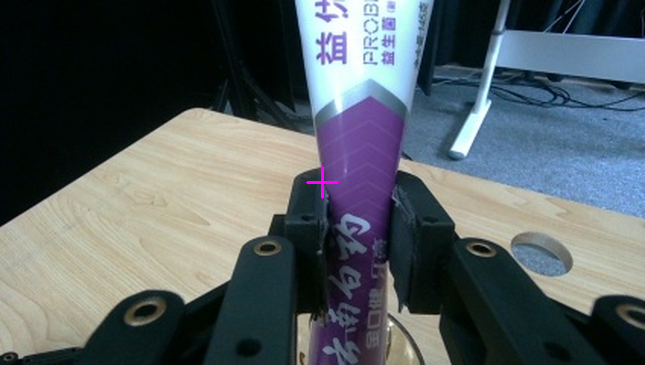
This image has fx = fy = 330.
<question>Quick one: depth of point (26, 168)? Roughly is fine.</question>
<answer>84 centimetres.</answer>
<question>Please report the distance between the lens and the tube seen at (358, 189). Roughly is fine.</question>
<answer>9 centimetres.</answer>
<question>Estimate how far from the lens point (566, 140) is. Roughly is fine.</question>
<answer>138 centimetres.</answer>
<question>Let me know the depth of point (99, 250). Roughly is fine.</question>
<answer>35 centimetres.</answer>
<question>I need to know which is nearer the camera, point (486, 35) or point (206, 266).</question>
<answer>Point (206, 266).</answer>
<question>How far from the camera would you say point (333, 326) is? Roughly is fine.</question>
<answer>9 centimetres.</answer>
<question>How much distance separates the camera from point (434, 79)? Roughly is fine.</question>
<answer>187 centimetres.</answer>
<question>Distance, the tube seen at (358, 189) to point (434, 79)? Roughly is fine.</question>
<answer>198 centimetres.</answer>
